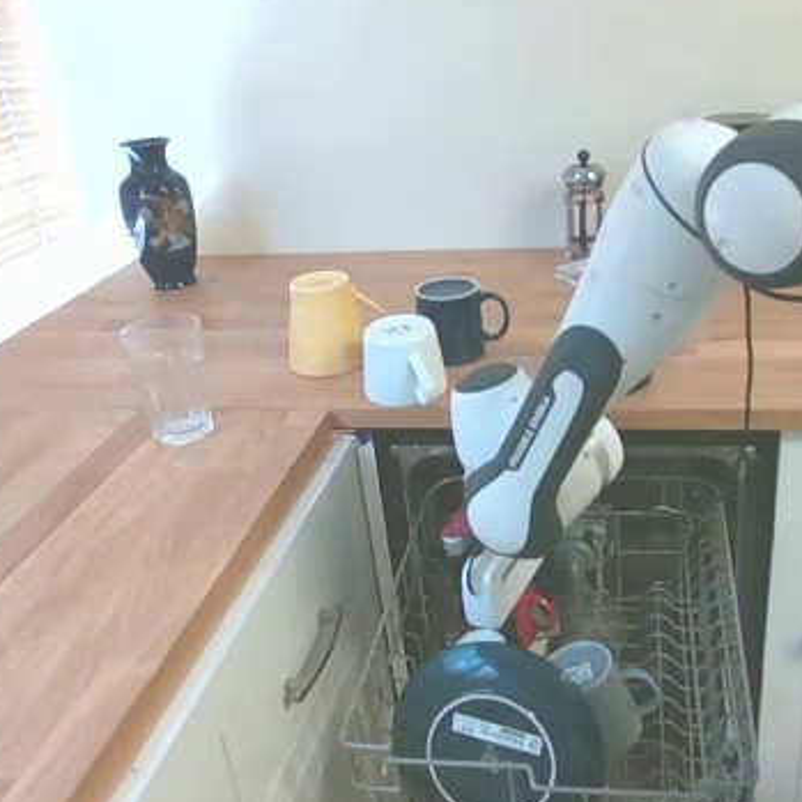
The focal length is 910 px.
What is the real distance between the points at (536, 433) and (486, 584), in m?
0.237
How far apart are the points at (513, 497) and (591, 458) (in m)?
0.101
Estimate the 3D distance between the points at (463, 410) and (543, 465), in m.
0.156
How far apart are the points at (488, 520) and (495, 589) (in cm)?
15.3
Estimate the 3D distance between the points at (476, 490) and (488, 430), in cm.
9.4
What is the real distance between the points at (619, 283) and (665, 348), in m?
0.068
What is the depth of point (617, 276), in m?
0.712
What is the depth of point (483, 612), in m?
0.940
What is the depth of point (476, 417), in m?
0.902
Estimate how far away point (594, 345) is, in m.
0.718
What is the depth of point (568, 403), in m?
0.743
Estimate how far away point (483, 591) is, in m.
0.931
